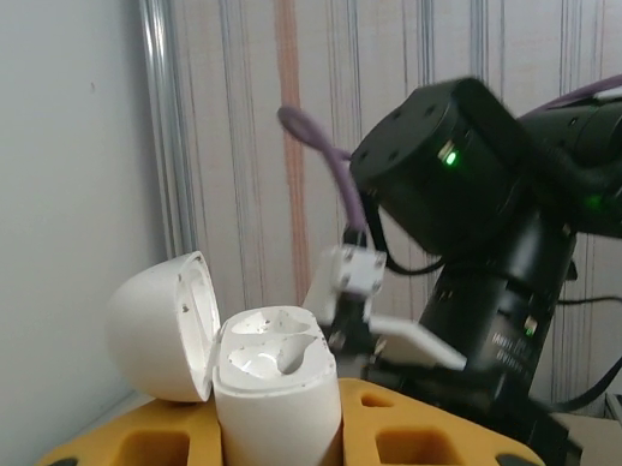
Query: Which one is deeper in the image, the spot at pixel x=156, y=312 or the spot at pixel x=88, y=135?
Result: the spot at pixel x=88, y=135
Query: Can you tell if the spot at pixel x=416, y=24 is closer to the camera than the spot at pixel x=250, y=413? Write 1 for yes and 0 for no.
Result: 0
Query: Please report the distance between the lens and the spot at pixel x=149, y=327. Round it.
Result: 3 inches
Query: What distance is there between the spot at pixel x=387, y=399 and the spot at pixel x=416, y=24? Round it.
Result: 29 inches
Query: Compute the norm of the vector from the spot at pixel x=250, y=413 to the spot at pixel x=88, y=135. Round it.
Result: 33 inches
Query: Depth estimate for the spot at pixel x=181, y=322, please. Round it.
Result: 3 inches
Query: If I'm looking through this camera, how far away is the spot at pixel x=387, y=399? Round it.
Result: 3 inches
